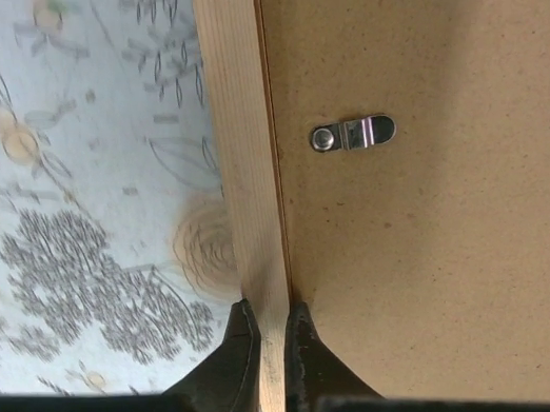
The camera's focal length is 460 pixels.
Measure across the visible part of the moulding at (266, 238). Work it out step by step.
True size ~ 1.6 cm
Edge pixels: (234, 243), (287, 235)
Size in the image = sqrt((287 - 234)**2 + (243 - 235)**2) = 54 px
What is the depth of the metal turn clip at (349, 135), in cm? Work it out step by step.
True size ~ 2.4 cm
Edge pixels: (310, 143), (395, 126)
Size in the image = sqrt((395 - 310)**2 + (143 - 126)**2) = 87 px
Depth = focal length * true size / size in the image = 460 * 2.4 / 87 = 12.7 cm
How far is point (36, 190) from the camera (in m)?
0.157
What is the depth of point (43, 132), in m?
0.147
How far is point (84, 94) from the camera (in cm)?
13.9
